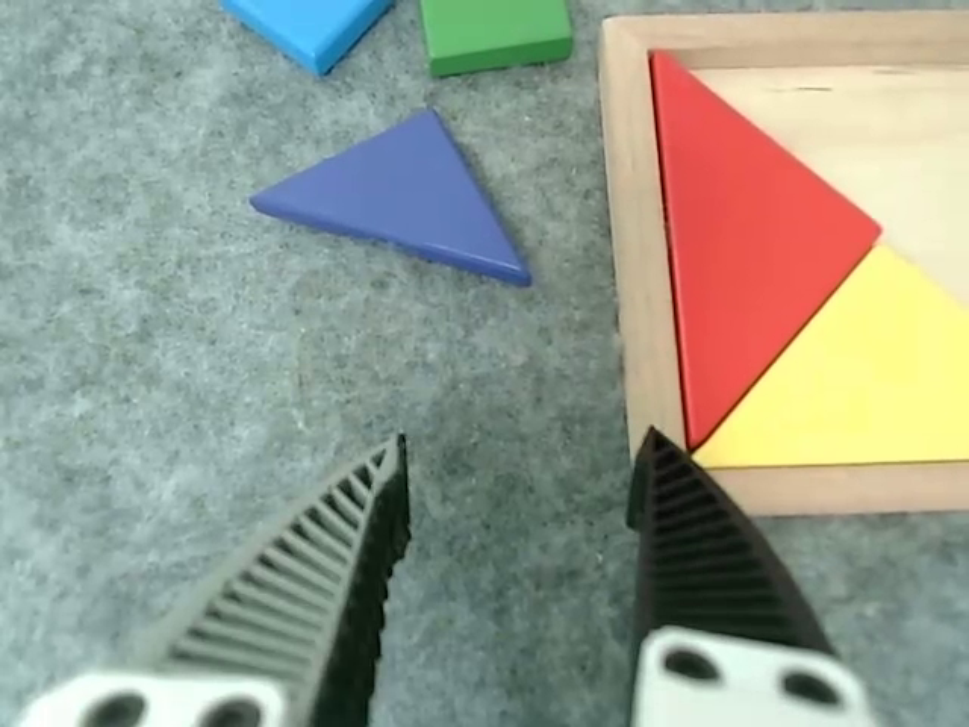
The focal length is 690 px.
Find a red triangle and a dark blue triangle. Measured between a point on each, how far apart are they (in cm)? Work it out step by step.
Red triangle: pixel (742, 227), depth: about 13.3 cm
Dark blue triangle: pixel (401, 199), depth: about 12.8 cm
Gap in the image plane: about 6.5 cm
Depth gap = 13.3 - 12.8 = 0.5 cm
Straight-line distance = sqrt(gap in the image plane^2 + depth gap^2) = sqrt(6.5^2 + 0.5^2) = 6.5 cm
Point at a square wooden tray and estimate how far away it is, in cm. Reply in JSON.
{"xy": [624, 227], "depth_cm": 13.2}
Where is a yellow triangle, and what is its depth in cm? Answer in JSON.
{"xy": [863, 380], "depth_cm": 12.8}
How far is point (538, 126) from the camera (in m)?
0.138
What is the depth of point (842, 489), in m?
0.122
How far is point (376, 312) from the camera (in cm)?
13.0
